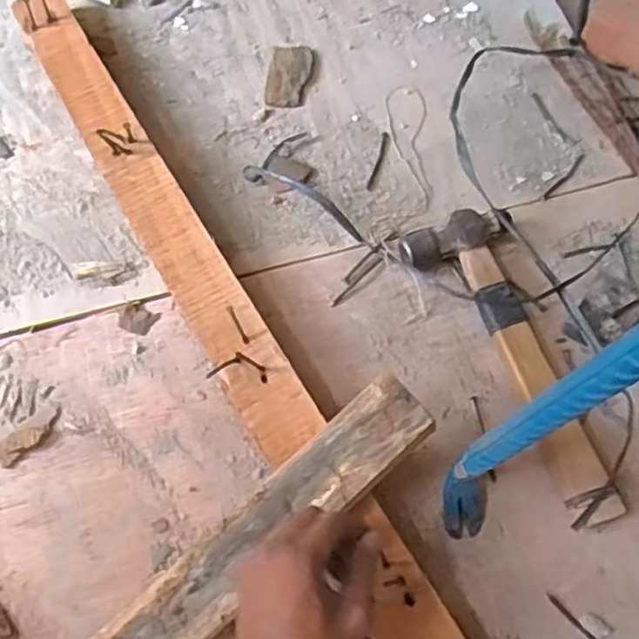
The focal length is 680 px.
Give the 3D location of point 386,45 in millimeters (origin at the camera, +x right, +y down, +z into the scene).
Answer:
(77, -311, 775)

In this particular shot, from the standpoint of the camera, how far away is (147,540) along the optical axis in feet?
1.838

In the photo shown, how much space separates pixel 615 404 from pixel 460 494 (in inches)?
6.57

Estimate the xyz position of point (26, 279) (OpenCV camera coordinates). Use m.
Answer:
(-0.284, -0.039, 0.661)

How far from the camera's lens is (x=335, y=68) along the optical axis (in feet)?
2.509

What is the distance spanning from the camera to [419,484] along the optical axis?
0.575 metres

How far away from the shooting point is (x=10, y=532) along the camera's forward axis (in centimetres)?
56.5

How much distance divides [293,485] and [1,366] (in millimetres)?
307

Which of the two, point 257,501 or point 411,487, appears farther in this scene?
point 411,487

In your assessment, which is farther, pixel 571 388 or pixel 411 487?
pixel 411 487

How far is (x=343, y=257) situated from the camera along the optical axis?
668mm

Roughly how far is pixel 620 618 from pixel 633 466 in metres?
0.125

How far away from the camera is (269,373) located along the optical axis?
580 mm

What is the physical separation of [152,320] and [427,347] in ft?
0.848

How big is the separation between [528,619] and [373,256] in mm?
341

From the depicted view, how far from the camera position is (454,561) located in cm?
55.3

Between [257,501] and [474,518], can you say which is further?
[474,518]

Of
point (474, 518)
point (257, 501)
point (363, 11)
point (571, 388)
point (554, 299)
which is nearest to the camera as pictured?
point (571, 388)

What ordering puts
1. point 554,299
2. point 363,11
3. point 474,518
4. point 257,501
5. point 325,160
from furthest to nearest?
point 363,11 → point 325,160 → point 554,299 → point 474,518 → point 257,501

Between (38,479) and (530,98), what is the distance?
2.038ft

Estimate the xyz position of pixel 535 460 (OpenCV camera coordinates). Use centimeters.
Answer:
(18.3, 11.9, 57.8)

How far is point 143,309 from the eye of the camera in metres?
0.648

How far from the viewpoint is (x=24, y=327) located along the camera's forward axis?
0.639 m
